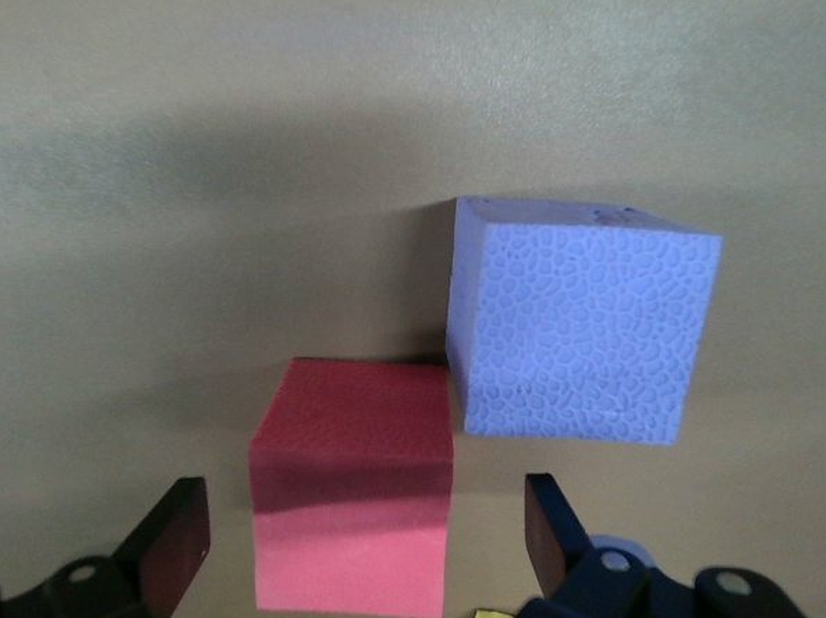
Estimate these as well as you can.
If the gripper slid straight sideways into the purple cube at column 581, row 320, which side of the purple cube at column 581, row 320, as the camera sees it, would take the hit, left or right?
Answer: Left.
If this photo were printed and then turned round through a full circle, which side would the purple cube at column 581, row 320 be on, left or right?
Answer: Right.
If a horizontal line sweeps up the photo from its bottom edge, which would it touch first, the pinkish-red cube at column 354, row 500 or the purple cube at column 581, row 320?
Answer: The pinkish-red cube.
